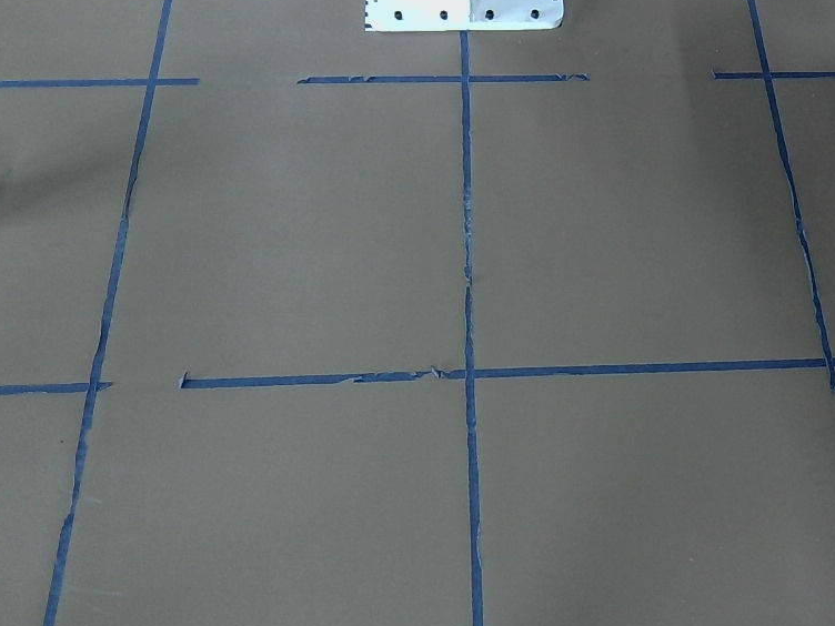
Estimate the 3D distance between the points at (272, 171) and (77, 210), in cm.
22.5
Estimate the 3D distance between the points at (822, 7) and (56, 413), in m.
1.082
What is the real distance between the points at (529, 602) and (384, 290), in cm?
36.6
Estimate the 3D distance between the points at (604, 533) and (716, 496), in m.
0.123
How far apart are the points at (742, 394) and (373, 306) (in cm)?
42.0
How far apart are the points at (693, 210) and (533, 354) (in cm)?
27.1
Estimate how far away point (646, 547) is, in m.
0.769
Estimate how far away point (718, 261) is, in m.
0.909
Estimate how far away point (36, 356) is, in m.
0.822
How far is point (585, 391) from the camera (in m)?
0.830
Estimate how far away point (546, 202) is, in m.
0.927
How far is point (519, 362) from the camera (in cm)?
84.2
